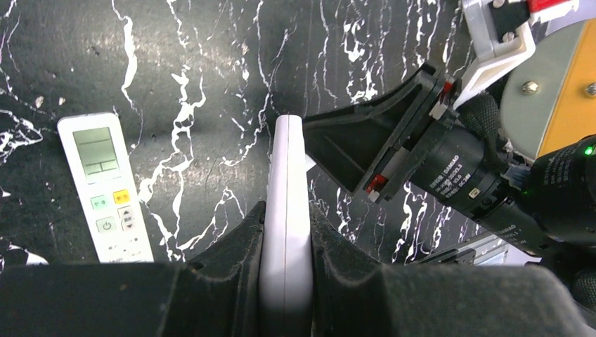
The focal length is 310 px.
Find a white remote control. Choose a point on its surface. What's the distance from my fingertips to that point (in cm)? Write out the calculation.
Where the fingertips would meet: at (287, 207), depth ≈ 14.9 cm
White remote control: at (286, 161), depth ≈ 13.9 cm
Forward = object depth - fingertip depth = 13.9 - 14.9 = -1.0 cm
Right of the fingertips ≈ 0.0 cm
Down from the fingertips ≈ -2.2 cm
Straight-line distance = √(forward² + right² + down²) = √((-1.0)² + 0.0² + (-2.2)²) = 2.4 cm
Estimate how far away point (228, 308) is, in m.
0.05
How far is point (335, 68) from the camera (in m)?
0.33
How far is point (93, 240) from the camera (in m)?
0.22
